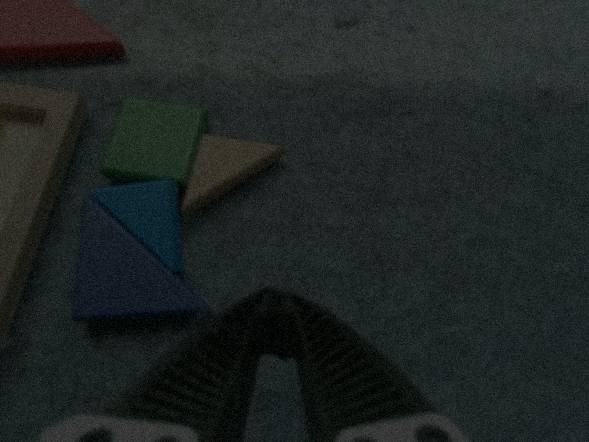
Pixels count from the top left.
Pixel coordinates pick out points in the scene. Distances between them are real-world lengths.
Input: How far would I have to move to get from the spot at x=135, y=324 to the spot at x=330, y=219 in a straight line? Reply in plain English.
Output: The spot at x=135, y=324 and the spot at x=330, y=219 are 8.4cm apart.
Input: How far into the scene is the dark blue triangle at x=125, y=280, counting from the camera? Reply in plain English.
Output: The camera's distance to the dark blue triangle at x=125, y=280 comes out to 14.8cm.
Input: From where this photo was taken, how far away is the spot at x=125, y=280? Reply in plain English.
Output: The distance from the camera to the spot at x=125, y=280 is 14.8cm.
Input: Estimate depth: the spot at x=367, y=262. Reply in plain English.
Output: The depth of the spot at x=367, y=262 is 16.6cm.
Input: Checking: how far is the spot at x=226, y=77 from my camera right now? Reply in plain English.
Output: The image puts the spot at x=226, y=77 at a depth of 18.9cm.
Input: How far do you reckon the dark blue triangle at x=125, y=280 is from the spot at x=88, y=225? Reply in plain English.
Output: Straight-line distance, the dark blue triangle at x=125, y=280 to the spot at x=88, y=225: 2.6cm.
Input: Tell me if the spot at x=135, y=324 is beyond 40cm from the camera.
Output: no
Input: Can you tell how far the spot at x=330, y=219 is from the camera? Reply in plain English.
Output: The range from the camera to the spot at x=330, y=219 is 17.1cm.
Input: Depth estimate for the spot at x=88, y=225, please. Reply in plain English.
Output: The camera is separated from the spot at x=88, y=225 by 15.3cm.
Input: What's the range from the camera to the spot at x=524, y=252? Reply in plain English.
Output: The spot at x=524, y=252 sits 17.2cm from the camera.
